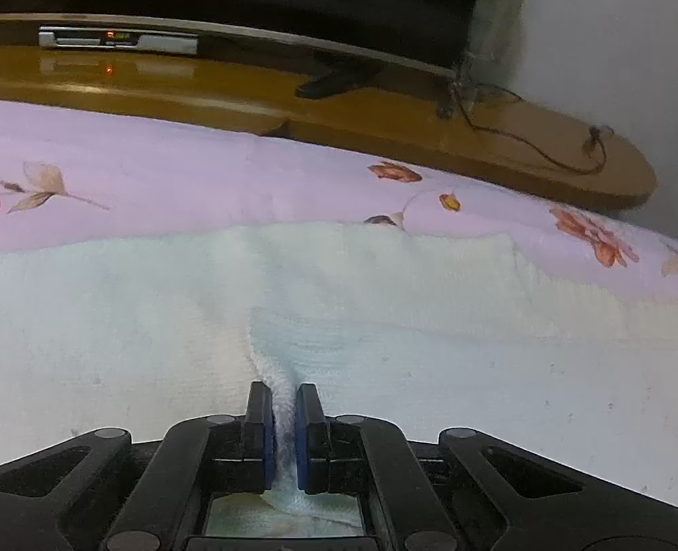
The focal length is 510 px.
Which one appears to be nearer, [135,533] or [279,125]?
[135,533]

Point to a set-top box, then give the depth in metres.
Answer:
(116, 37), 0.649 metres

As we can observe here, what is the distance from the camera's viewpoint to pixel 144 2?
619 mm

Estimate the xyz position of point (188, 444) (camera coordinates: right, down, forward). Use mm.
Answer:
(-28, 33, 91)

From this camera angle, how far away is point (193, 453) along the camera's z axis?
0.284 ft

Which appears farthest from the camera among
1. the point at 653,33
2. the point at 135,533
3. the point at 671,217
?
the point at 671,217

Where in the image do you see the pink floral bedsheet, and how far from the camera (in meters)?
(148, 159), 0.250 meters

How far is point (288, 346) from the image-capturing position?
0.545 ft

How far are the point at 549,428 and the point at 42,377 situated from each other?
0.168 meters

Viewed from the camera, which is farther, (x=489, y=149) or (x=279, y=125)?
(x=489, y=149)

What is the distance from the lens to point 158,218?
210mm

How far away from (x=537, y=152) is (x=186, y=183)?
59.2cm

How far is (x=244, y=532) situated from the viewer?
0.111 metres

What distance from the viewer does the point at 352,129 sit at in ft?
1.915

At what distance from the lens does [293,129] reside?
577 millimetres

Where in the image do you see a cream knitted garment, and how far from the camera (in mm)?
[12, 350], 135 mm

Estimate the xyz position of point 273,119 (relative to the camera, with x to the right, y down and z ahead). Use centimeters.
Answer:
(-7.4, -18.2, 57.1)

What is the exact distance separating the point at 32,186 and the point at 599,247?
0.327 metres

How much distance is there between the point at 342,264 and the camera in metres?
0.211

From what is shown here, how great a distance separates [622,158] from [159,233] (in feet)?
2.903

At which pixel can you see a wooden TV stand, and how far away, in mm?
(215, 91), 606 mm
